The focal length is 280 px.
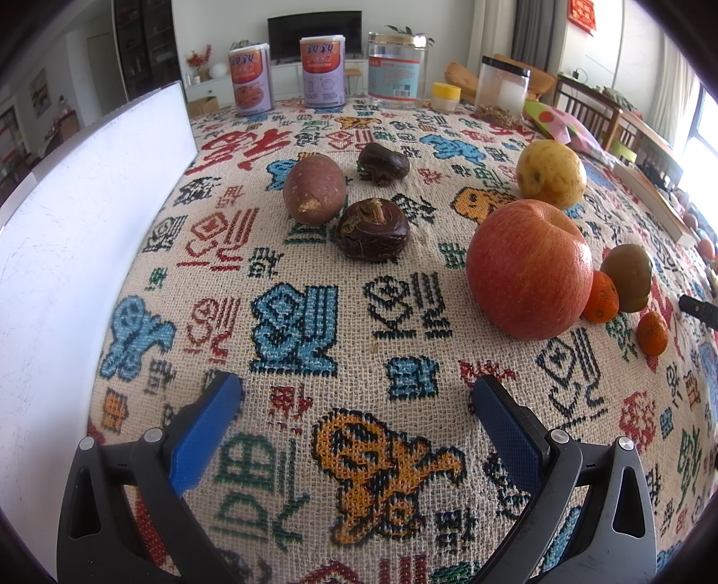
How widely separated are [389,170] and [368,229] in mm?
76

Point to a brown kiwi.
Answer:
(628, 277)

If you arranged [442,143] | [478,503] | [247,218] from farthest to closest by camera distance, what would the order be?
[442,143]
[247,218]
[478,503]

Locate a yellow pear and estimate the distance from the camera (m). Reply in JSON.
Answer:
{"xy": [551, 174], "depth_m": 0.157}

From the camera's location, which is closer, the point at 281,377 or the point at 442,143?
the point at 281,377

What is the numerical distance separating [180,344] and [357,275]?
0.101m

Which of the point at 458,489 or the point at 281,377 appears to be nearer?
the point at 458,489

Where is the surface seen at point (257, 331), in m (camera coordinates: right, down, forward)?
(-0.047, 0.016, 0.127)

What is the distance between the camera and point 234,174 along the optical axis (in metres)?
0.219

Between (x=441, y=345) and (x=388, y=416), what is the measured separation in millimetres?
41

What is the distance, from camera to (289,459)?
9.3 centimetres

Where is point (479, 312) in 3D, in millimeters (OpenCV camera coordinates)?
(64, 8, 132)

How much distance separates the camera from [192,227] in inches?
6.84

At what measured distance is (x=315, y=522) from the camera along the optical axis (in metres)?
0.077

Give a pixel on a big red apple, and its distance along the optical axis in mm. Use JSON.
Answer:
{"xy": [530, 270], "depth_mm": 93}

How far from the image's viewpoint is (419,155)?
0.783 ft

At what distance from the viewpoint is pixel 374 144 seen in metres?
0.185

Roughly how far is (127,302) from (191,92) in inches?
119.12

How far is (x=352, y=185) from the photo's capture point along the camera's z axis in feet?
0.660

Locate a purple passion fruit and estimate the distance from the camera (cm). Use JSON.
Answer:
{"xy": [314, 189], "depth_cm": 13.7}

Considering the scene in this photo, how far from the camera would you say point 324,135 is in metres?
0.268

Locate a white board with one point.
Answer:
(90, 216)
